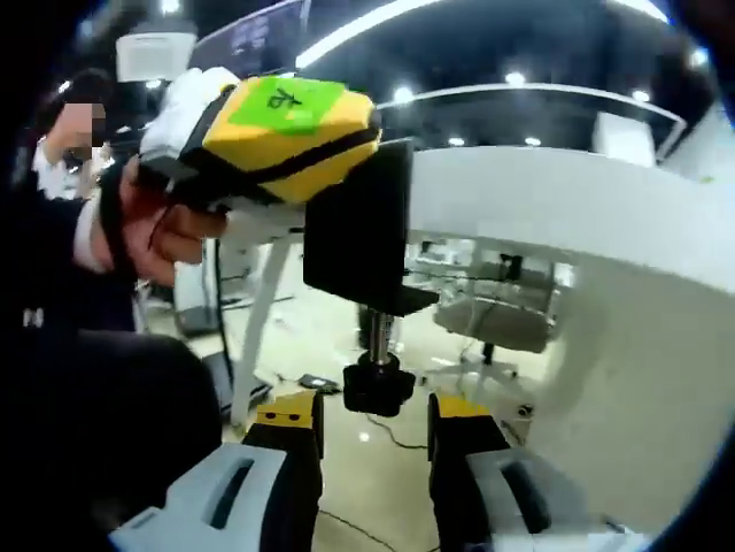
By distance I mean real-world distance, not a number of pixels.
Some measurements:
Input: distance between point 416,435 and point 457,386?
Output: 40.4 centimeters
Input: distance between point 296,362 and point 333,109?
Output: 139.1 centimeters
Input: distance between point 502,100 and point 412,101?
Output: 130.3 centimeters
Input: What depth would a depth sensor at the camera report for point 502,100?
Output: 233.6 centimeters
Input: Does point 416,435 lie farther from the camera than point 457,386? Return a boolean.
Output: false
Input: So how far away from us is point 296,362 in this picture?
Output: 125.3 centimeters
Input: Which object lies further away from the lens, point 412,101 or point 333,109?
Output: point 412,101
